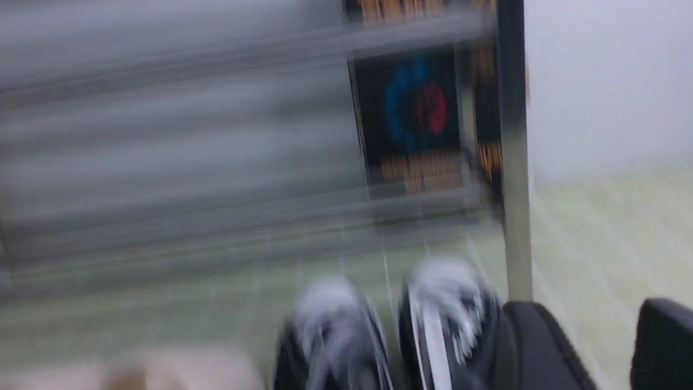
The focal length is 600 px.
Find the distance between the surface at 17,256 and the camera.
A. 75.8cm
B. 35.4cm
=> A.
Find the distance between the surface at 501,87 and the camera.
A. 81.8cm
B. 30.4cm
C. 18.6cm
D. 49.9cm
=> D.
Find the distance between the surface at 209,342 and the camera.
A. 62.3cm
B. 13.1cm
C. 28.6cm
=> A.
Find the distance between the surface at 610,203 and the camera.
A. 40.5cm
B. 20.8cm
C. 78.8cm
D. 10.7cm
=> C.
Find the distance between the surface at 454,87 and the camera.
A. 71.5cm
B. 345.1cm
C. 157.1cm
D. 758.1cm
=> A.
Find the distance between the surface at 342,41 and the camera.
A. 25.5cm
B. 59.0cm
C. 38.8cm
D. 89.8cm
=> B.
